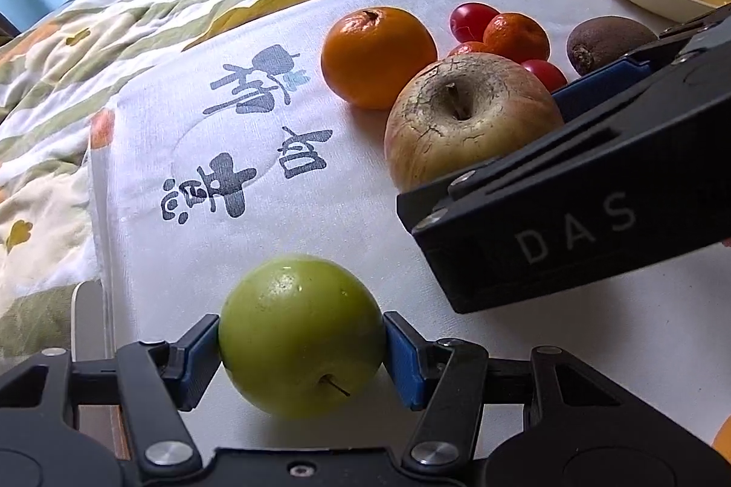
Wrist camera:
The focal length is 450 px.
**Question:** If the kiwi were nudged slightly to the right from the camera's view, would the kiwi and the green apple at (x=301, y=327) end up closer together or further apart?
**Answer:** Further apart

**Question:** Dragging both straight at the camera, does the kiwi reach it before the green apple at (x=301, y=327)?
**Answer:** No

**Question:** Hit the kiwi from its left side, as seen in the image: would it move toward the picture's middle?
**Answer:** No

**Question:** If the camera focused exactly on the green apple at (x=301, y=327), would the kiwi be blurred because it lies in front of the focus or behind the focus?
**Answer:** Behind the focus

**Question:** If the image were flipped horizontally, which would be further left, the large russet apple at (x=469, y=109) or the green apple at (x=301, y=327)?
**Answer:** The large russet apple

